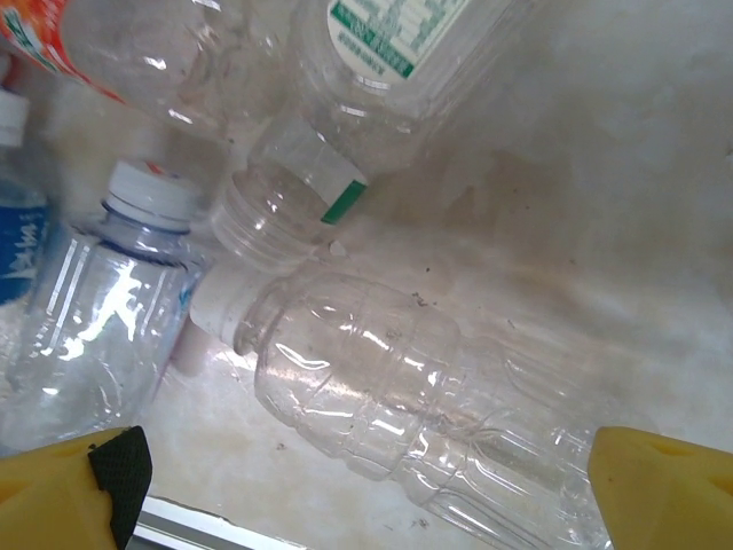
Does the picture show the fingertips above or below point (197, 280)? below
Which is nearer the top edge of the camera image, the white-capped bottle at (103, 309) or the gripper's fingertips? the white-capped bottle at (103, 309)
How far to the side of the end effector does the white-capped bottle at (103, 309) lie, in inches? 3.9 inches left
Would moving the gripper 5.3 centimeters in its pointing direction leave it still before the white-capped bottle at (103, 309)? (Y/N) Y
